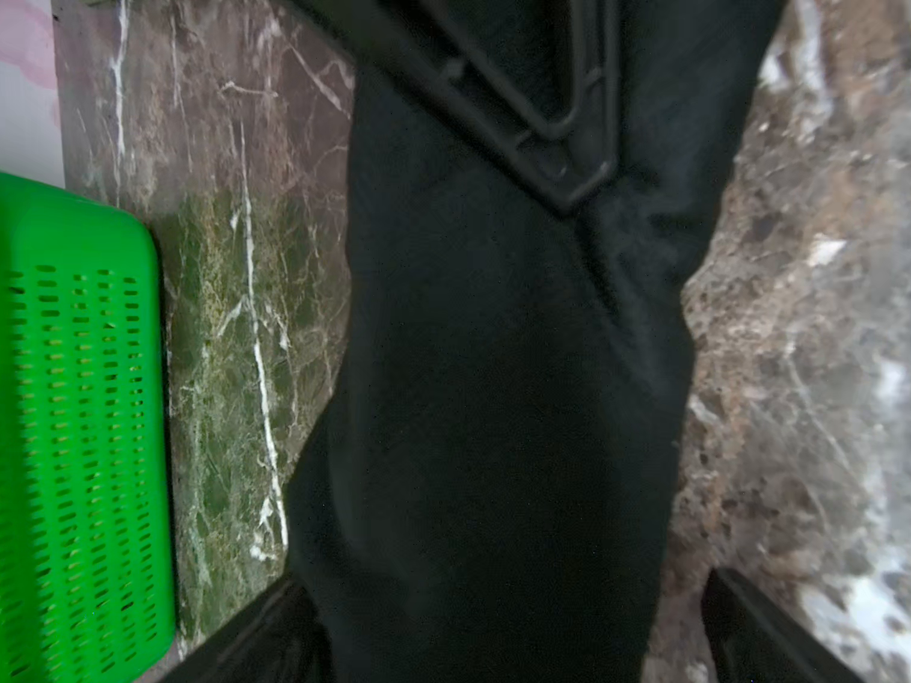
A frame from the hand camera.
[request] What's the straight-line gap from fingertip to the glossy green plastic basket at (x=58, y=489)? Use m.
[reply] 0.287
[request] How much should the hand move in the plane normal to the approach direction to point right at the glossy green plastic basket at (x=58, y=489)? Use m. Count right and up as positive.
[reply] (-0.255, -0.074)
